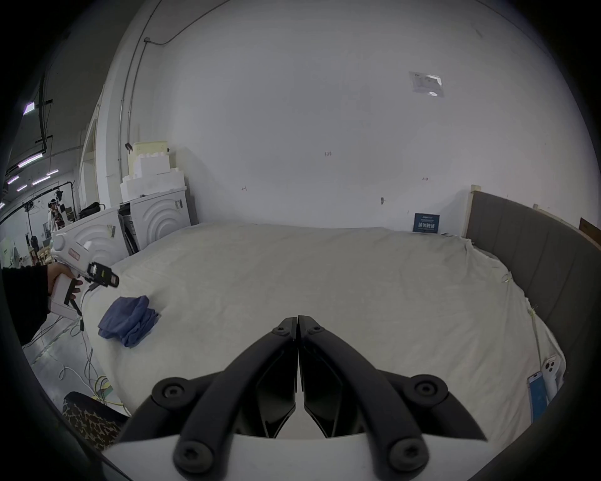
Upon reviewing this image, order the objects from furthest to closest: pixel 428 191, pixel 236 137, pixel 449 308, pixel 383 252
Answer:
1. pixel 236 137
2. pixel 428 191
3. pixel 383 252
4. pixel 449 308

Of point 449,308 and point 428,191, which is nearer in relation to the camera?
point 449,308

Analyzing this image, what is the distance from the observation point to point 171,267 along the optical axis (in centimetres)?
66.8

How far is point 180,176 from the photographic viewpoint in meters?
1.320

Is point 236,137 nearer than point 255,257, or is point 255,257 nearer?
point 255,257

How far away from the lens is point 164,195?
3.734ft

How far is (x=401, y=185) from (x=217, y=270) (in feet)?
3.546

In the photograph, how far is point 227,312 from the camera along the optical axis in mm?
438

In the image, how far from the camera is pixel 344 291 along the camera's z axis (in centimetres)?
50.6

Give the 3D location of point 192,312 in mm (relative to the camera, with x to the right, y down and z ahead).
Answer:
(-315, 207, 429)

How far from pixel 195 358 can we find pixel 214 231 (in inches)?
37.38

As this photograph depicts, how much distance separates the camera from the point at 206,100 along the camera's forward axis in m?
1.080

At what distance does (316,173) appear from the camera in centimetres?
108.1

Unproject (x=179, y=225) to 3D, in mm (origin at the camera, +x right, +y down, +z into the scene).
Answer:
(-1067, -134, 1328)

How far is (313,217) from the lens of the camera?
1.192 m

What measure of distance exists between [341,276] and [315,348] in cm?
52.9

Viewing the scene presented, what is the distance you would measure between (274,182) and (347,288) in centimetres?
93.3

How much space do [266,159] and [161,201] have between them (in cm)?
91.2

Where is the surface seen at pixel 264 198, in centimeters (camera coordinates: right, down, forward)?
(-26.5, -31.1, 126.2)

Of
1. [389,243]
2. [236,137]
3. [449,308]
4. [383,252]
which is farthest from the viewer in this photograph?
[236,137]

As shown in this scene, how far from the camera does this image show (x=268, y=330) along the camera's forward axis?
0.386 m

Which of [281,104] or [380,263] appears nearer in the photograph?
[380,263]

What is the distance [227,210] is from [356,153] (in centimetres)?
109.3
